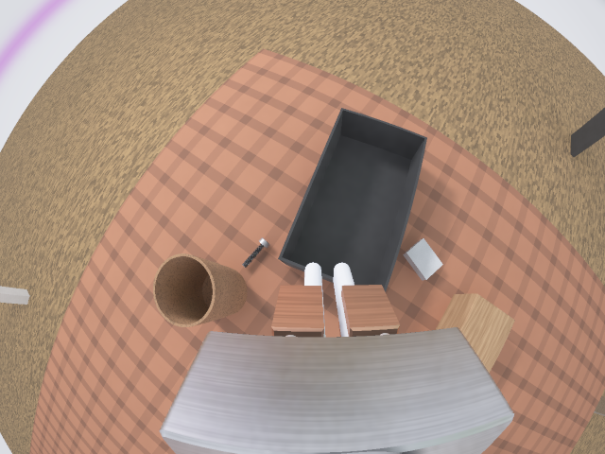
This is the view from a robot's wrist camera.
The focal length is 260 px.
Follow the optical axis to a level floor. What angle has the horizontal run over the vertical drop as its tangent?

14°

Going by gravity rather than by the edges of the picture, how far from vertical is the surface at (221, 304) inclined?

1°

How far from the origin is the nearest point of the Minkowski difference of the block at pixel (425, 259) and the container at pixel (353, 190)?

0.6 inches

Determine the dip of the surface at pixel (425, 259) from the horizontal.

0°

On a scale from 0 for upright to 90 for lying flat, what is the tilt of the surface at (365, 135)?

0°

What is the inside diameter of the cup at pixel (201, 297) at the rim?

2.0 inches

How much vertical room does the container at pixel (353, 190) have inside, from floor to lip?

1.8 inches

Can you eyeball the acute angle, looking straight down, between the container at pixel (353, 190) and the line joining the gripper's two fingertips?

69°

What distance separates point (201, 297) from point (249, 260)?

2.5 inches

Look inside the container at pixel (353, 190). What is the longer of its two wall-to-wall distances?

6.1 inches

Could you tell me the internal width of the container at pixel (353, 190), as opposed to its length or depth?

3.4 inches

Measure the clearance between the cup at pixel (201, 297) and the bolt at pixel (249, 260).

0.4 inches

